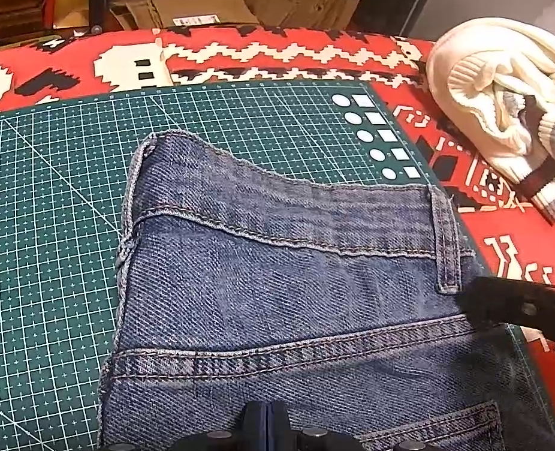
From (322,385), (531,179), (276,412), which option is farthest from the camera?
(531,179)

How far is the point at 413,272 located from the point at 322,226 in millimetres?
48

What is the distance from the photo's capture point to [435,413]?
6.65 inches

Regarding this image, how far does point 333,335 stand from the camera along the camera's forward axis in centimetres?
16.9

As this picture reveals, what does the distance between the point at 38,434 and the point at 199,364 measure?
0.074 metres

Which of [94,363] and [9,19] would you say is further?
[9,19]

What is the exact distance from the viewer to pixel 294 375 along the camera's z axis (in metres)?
0.156

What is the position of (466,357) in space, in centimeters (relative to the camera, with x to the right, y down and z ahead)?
(8.8, 5.8, 18.6)

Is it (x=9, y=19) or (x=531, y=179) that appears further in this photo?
(x=9, y=19)

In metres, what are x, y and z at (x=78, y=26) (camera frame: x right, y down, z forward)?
(-0.562, -0.608, 1.121)

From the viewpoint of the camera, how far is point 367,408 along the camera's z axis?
16.2cm

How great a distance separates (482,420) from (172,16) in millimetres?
1324

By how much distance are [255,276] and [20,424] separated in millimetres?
112

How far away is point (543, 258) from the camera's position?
274mm

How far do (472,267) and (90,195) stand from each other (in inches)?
7.77

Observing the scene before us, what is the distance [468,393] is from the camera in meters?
0.177

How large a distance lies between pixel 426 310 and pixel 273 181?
0.090 meters

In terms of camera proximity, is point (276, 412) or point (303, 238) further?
point (303, 238)

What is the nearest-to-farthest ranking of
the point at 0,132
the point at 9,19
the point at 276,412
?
the point at 276,412 < the point at 0,132 < the point at 9,19

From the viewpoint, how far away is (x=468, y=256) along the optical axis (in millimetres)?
215

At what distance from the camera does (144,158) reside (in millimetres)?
178

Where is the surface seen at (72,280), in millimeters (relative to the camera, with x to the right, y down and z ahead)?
(-92, 22, 184)

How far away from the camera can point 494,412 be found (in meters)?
0.175
